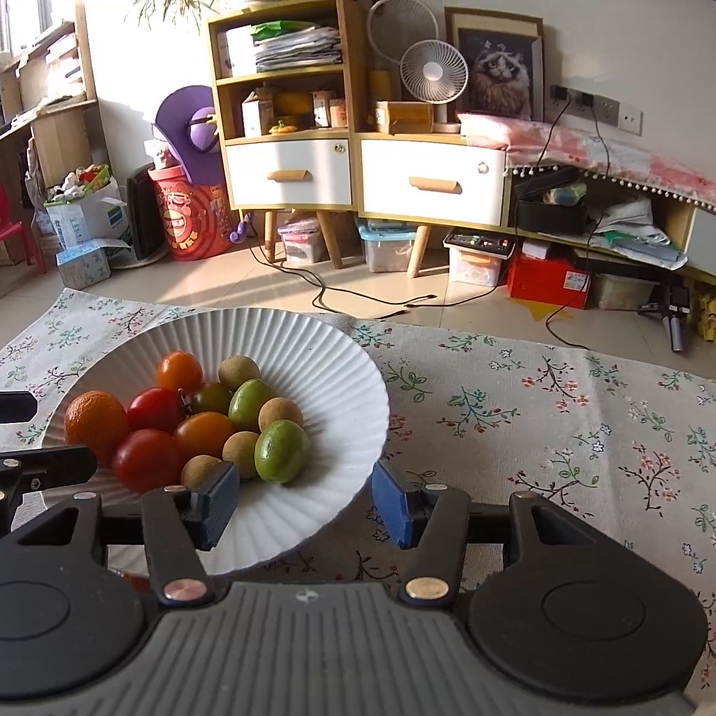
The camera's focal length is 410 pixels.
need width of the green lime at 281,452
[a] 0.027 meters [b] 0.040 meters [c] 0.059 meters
a
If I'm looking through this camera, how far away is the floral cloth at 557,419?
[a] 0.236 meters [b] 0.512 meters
a
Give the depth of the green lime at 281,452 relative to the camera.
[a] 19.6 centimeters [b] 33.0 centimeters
a
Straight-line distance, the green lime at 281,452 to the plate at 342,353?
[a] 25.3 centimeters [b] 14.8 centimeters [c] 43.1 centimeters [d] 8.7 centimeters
d
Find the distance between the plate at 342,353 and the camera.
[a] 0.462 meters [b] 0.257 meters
b
